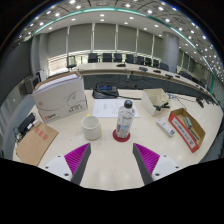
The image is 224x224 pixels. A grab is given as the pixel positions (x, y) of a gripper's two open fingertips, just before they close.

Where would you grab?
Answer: [[117, 108], [136, 108]]

